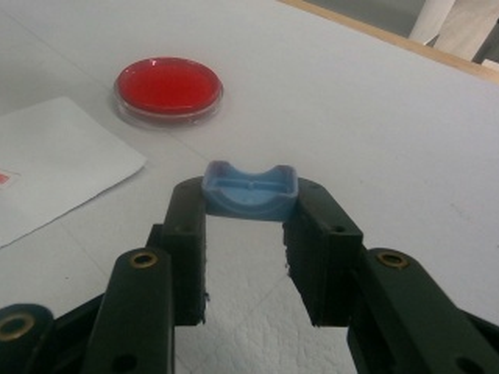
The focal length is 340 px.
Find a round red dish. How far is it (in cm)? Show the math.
Position in the image: (167, 86)
Edge pixels: (116, 88), (220, 88)
Size in the image = 220 - 116 = 104 px
True size ≈ 7.4 cm
Depth = focal length · true size / size in the image = 340 · 7.4 / 104 = 24.2 cm
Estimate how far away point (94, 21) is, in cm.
35.1
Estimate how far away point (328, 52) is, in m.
0.34
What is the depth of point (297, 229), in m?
0.09
